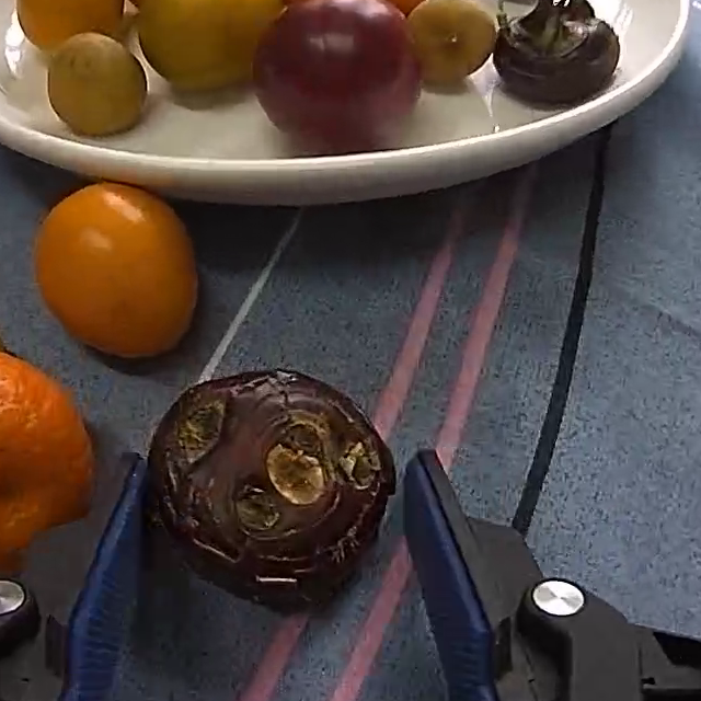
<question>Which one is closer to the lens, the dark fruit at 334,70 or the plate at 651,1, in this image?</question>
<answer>the dark fruit</answer>
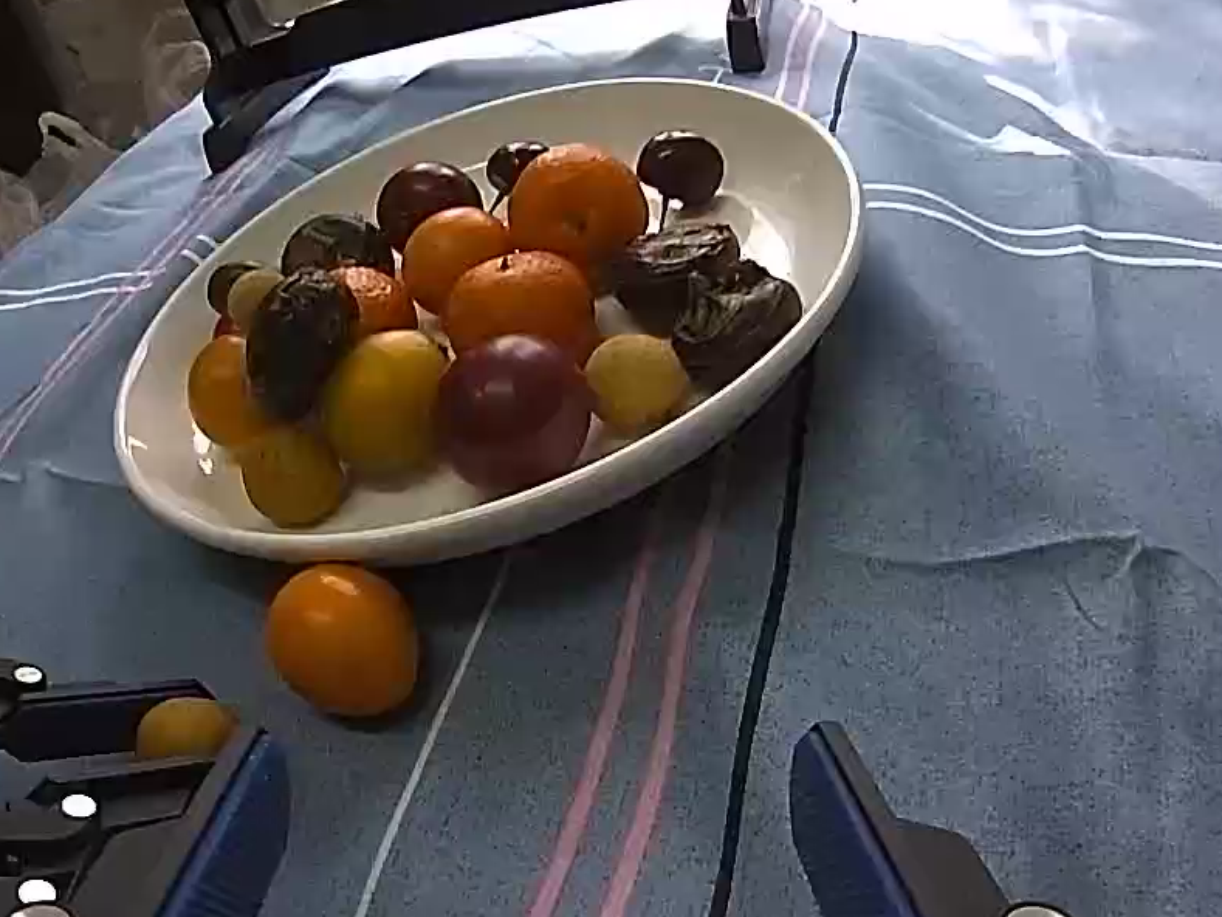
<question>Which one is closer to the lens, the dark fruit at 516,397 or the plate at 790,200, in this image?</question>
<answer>the dark fruit</answer>
